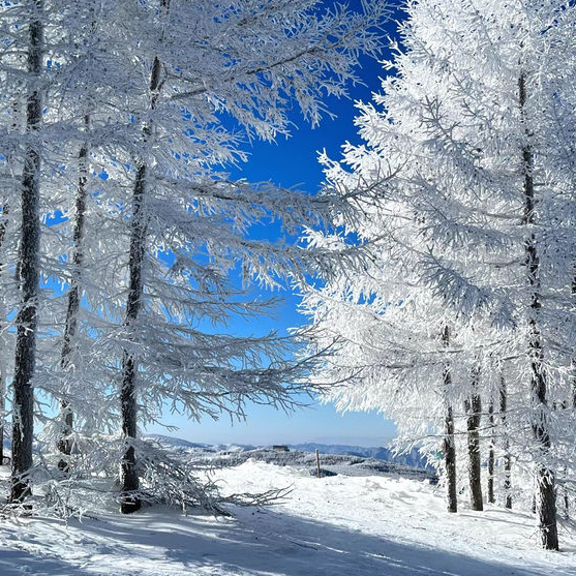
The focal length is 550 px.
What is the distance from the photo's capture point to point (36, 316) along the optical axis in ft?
23.4

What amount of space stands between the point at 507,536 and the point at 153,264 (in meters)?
8.11

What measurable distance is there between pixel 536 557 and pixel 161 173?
8.21 metres

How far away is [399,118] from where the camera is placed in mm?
11106

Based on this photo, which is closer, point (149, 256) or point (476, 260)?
point (149, 256)

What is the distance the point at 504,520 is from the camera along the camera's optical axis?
11.9 meters

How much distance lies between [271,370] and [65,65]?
429 centimetres

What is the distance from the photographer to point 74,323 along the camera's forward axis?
9703 mm

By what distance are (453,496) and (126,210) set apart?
996 cm

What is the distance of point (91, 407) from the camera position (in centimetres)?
701

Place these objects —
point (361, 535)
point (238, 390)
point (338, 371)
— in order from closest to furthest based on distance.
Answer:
point (238, 390)
point (361, 535)
point (338, 371)

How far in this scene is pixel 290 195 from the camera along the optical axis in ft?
24.3

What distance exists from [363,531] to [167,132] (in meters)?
6.73

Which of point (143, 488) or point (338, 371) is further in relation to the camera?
point (338, 371)

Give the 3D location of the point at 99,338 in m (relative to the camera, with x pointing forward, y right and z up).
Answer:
(7.07, -2.37, -0.64)

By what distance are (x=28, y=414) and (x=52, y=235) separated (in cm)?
411

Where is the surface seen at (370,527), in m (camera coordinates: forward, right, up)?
(9.09, 1.35, -3.91)

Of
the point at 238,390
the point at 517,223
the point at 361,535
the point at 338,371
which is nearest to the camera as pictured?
the point at 238,390

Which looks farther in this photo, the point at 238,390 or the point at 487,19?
the point at 487,19

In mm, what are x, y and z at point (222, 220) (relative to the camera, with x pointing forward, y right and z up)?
(7357, -861, 891)

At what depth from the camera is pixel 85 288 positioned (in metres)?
8.86

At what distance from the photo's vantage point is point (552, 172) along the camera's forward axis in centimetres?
904

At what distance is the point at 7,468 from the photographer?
39.3 feet
